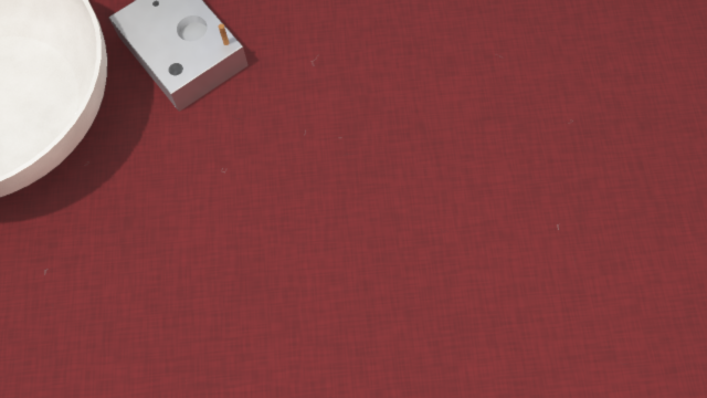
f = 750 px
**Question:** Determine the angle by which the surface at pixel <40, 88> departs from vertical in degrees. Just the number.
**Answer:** 90

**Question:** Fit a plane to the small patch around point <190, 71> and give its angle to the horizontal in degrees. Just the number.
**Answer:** 1

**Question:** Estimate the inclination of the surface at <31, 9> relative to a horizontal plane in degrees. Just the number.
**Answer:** 47

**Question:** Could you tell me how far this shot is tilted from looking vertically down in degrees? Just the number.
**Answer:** 22

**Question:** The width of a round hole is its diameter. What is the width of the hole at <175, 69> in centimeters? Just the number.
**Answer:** 1

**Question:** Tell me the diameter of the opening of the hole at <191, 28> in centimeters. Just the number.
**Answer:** 2

